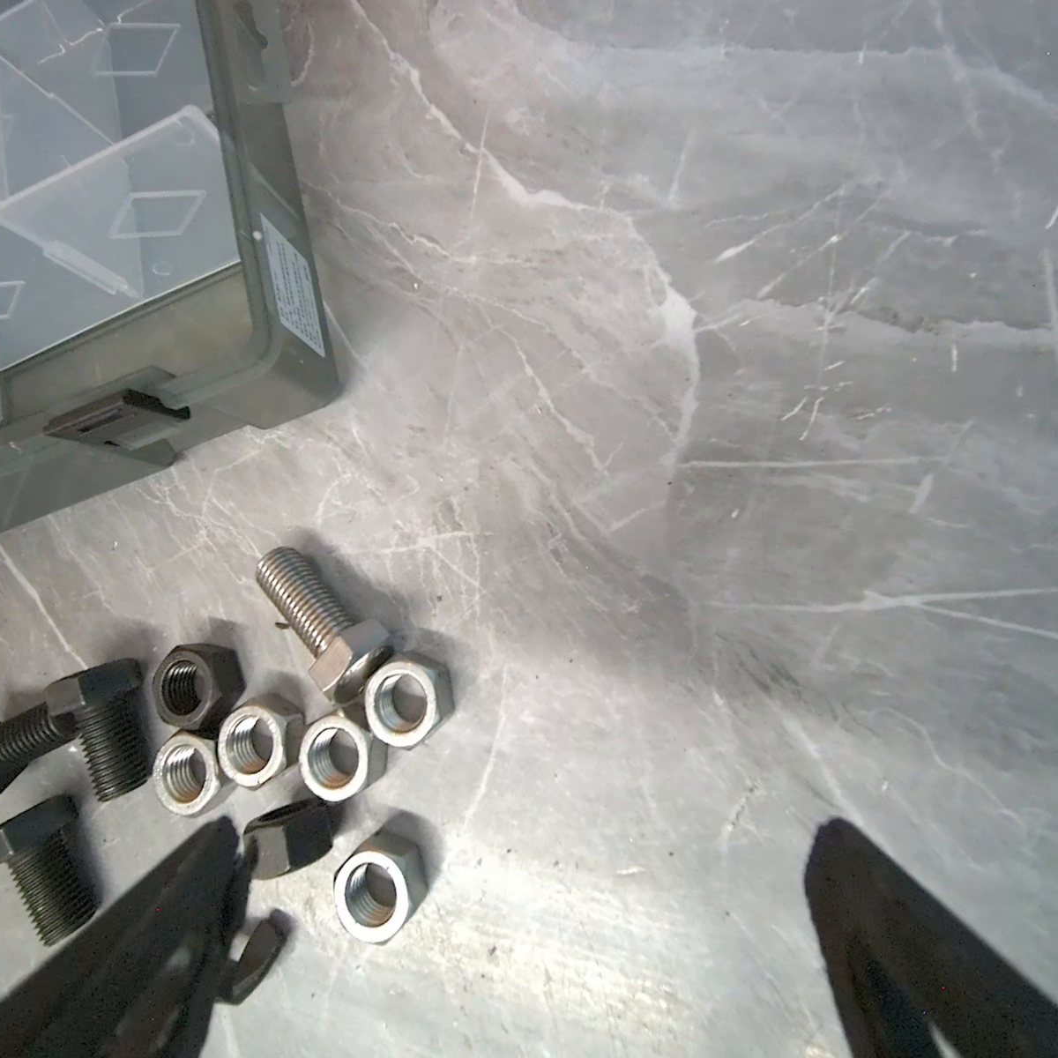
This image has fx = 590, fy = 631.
### Which side of the silver nut at [381, 875], left or right in the camera view, faces away from the black hex nut at [199, 674]?
right

### Drawing a vertical divider line midway between the black hex nut at [199, 674] and the silver nut at [381, 875], which side of it is the black hex nut at [199, 674] on, left or right?
left

